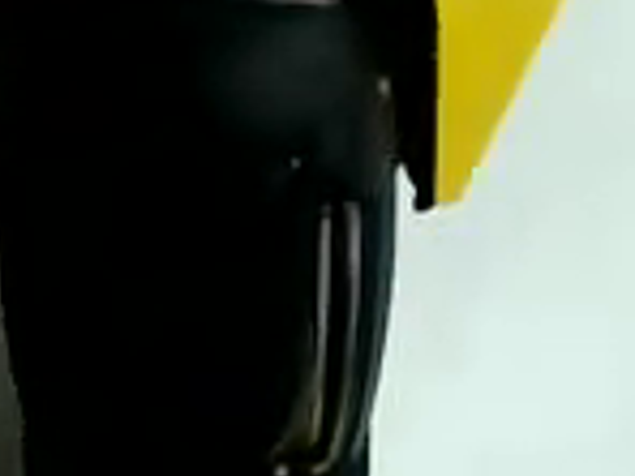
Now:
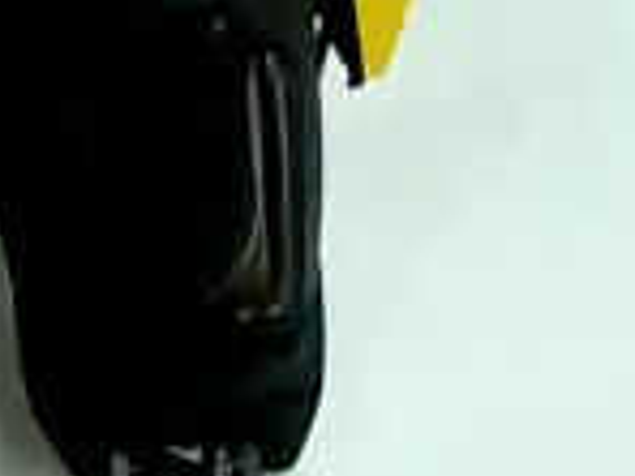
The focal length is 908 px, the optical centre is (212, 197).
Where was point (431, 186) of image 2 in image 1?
[461, 267]
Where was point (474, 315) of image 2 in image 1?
[500, 413]
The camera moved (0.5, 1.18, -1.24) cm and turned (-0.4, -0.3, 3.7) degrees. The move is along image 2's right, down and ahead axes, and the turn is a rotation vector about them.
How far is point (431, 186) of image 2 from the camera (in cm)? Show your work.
Same point in image 1: (461, 267)
Lens distortion: too large to triangulate
Estimated depth: about 18.5 cm
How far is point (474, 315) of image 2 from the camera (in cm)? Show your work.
Same point in image 1: (500, 413)
Lens distortion: too large to triangulate
Estimated depth: about 16.3 cm
